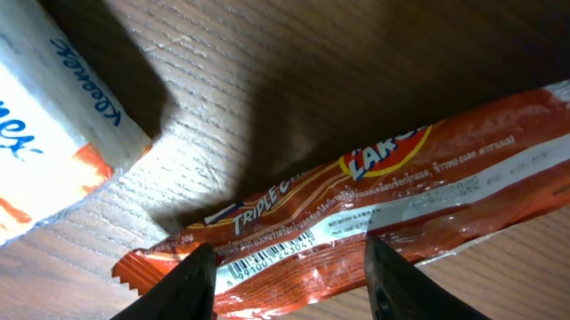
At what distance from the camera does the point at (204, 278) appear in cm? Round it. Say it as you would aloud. nine centimetres
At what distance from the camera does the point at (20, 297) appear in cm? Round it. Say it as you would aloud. twelve centimetres
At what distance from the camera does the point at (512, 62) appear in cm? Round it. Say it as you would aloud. nine centimetres
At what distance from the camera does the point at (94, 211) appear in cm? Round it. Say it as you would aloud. eleven centimetres
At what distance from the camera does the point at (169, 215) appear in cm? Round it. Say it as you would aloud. eleven centimetres
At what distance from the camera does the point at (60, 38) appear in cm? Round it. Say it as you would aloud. seven centimetres
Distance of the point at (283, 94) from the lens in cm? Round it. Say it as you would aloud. nine centimetres
